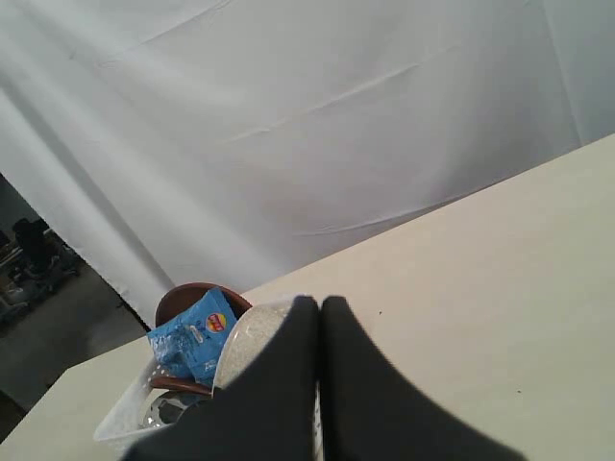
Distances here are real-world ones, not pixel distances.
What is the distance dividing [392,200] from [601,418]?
622 millimetres

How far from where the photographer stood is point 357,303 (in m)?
0.561

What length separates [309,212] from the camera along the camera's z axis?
0.952 meters

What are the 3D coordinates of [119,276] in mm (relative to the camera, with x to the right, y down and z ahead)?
(-442, 154, 1127)

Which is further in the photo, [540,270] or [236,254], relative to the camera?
[236,254]

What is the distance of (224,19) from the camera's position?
79.5cm

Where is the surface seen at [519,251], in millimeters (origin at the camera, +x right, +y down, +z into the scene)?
(214, 40, 480)

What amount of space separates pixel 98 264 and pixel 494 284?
0.946 meters

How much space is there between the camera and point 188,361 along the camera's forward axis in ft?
1.640

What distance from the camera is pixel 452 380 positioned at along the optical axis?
1.293 ft

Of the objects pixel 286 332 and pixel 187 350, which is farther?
pixel 187 350

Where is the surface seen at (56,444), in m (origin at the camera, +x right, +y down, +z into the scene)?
(-0.370, 0.345, 0.706)

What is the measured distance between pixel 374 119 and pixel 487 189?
0.283 metres

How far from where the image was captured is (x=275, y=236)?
0.998 m

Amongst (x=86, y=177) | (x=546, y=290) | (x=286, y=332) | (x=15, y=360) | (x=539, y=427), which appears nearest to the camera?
(x=286, y=332)

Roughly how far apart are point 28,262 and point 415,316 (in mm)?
3889

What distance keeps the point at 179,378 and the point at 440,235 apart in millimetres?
345

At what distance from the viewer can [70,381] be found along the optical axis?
2.929 ft

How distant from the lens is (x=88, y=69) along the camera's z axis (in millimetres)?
881

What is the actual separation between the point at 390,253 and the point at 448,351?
0.676 feet

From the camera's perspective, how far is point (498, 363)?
38.3 cm

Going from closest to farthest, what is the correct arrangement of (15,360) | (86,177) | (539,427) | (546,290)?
(539,427)
(546,290)
(86,177)
(15,360)

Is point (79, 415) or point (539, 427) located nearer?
point (539, 427)
